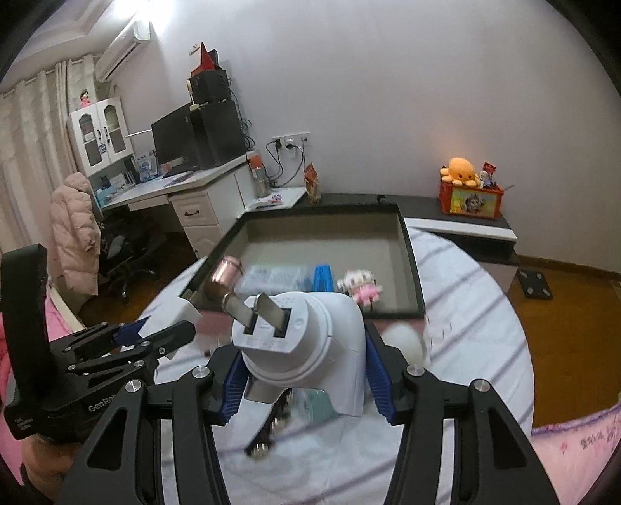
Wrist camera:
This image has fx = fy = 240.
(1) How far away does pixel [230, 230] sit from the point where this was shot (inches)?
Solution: 15.4 inches
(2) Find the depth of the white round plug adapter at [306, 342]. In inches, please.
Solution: 3.0 inches
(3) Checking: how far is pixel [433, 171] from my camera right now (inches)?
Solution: 43.9 inches
